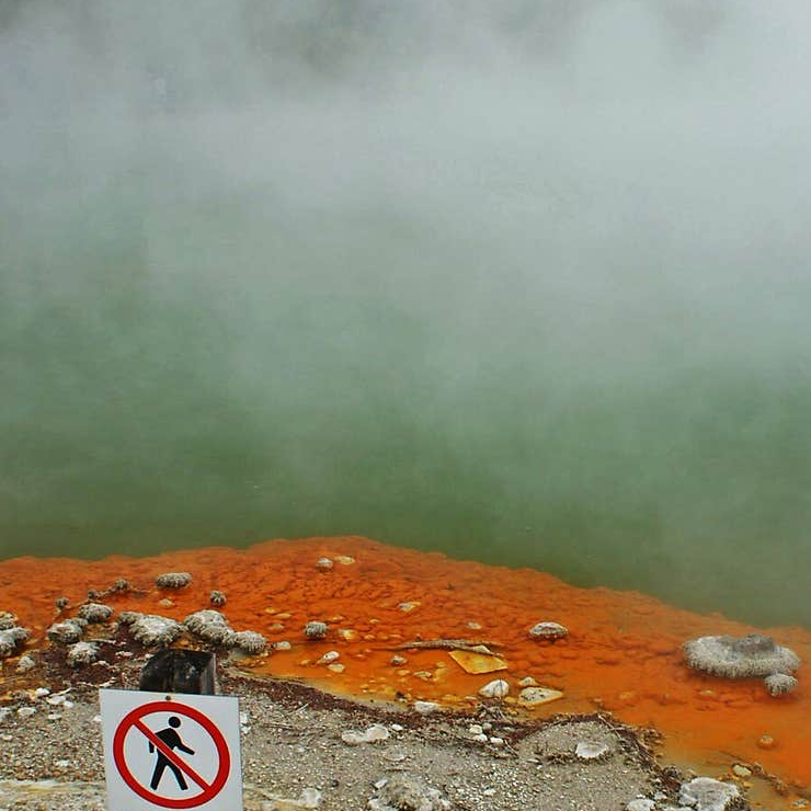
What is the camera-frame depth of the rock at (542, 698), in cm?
509.0
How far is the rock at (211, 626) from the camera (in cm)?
545.3
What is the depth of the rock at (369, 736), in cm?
444.5
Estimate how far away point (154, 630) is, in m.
5.410
